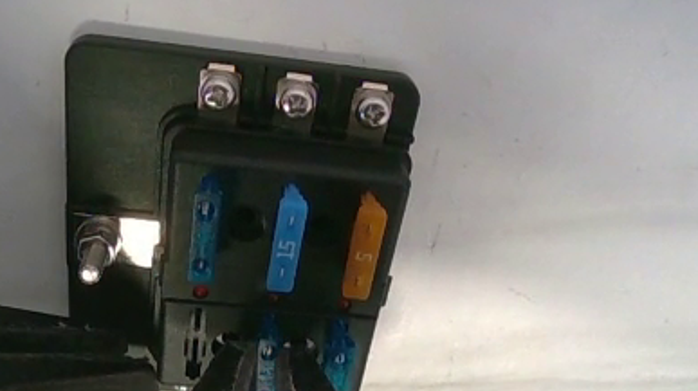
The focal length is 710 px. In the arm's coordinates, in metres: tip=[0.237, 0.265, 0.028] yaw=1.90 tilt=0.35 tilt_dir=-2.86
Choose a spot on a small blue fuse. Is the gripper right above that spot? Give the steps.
Small blue fuse: at (210, 195)
Spot straight below the gripper: (250, 357)
Offset right in the image ≈ -0.006 m
Offset up in the image ≈ 0.037 m
Image right, in the arm's axes = (cos(yaw), sin(yaw)) = (cos(1.90), sin(1.90)) = (-0.323, 0.946)
Image up, in the arm's axes = (-sin(yaw), cos(yaw)) = (-0.946, -0.323)
Move = offset right × image right + offset up × image up = -0.006 × (-0.323, 0.946) + 0.037 × (-0.946, -0.323) = (-0.033, -0.018) m
New position = tip + move = (0.237, 0.265) + (-0.033, -0.018) = (0.204, 0.247) m
Length of the move = √((-0.033)² + (-0.018)²) = 0.038 m
Lined up (within 0.02 m)? 0.038 ≥ 0.02, so no
